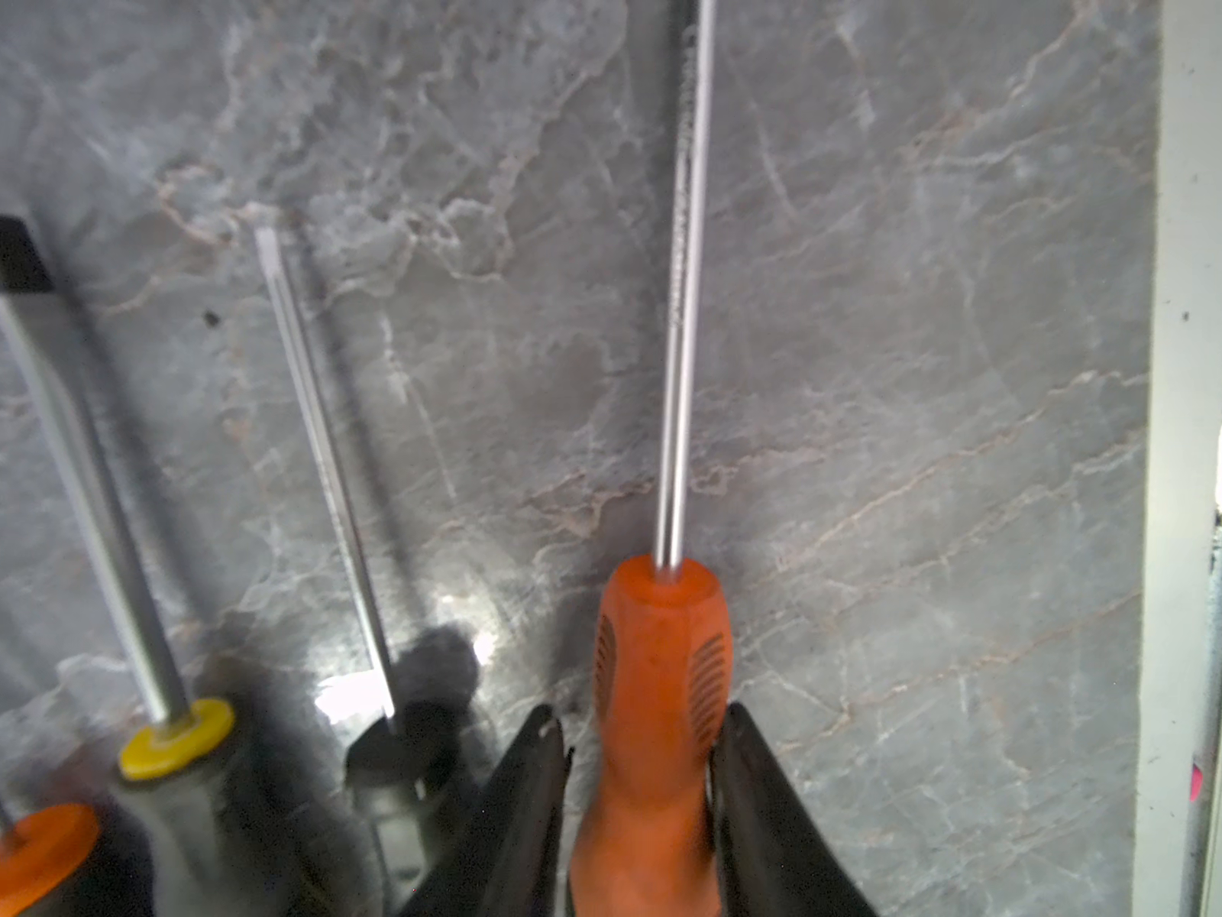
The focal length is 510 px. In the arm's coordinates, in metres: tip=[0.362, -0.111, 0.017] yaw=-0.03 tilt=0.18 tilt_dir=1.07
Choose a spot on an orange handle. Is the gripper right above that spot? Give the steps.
Orange handle: at (659, 636)
Where the gripper would land: (634, 742)
Offset right in the picture ≈ 0.003 m
Offset up in the picture ≈ 0.028 m
Picture right, in the arm's axes = (cos(yaw), sin(yaw)) = (cos(-0.03), sin(-0.03)) = (1.000, -0.030)
Picture up, in the arm's axes = (-sin(yaw), cos(yaw)) = (0.030, 1.000)
Move = offset right · picture right + offset up · picture up = 0.003 · (1.000, -0.030) + 0.028 · (0.030, 1.000) = (0.004, 0.028) m
Goal = tip + move = (0.362, -0.111) + (0.004, 0.028) = (0.366, -0.083) m
Length of the move = √(0.004² + 0.028²) = 0.028 m
Lined up (within 0.02 m)? 0.028 ≥ 0.02, so no
